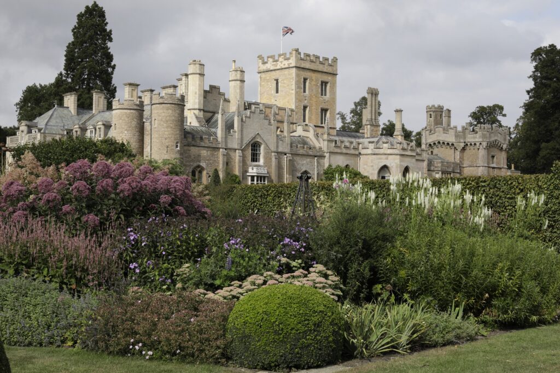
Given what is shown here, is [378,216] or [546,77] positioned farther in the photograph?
[546,77]

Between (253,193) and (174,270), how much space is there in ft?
52.5

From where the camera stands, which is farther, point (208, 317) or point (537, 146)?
point (537, 146)

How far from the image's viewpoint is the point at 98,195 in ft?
41.6

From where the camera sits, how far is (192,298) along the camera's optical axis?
9039mm

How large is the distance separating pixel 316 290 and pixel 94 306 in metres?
3.27

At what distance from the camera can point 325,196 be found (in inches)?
872

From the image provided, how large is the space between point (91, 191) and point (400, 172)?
41.8 meters

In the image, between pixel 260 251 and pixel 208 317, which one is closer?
pixel 208 317

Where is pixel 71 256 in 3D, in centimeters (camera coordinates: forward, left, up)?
(1098, 354, -119)

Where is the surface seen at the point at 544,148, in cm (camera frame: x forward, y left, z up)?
(5175, -2123, 305)

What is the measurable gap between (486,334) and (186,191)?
22.7 feet

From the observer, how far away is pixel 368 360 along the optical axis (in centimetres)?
848

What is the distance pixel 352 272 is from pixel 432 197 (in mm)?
3268

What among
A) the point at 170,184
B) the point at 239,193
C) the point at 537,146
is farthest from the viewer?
the point at 537,146

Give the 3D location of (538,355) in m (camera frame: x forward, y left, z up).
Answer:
(8.65, -3.46, -2.27)

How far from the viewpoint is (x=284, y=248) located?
460 inches

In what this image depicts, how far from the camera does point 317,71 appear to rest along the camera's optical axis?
60875 mm

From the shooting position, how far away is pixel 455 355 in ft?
28.4

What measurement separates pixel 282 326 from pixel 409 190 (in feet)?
29.9

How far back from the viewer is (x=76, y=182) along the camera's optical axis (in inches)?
495

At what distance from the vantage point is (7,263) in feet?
36.4

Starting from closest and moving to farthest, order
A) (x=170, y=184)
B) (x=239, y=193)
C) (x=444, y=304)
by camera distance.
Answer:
(x=444, y=304) → (x=170, y=184) → (x=239, y=193)
